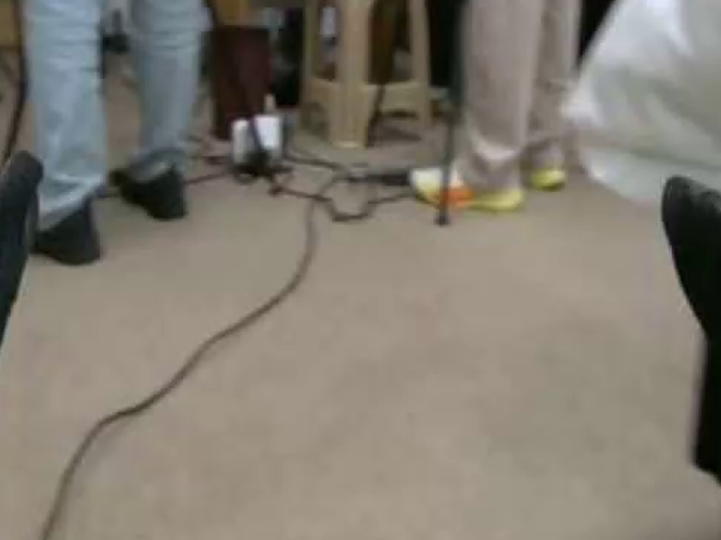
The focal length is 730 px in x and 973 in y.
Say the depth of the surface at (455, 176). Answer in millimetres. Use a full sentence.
The range from the camera to the surface at (455, 176) is 1745 mm.

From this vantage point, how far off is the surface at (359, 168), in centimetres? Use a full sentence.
From where the picture was taken, the surface at (359, 168) is about 196.2 cm away.

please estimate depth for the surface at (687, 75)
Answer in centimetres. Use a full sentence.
The estimated depth of the surface at (687, 75) from the camera is 38.6 cm.

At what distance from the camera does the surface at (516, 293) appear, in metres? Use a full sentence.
Seen from the camera, the surface at (516, 293) lies at a depth of 1.350 m.

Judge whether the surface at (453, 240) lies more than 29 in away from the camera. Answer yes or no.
Yes.

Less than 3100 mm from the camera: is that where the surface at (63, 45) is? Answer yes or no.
Yes.

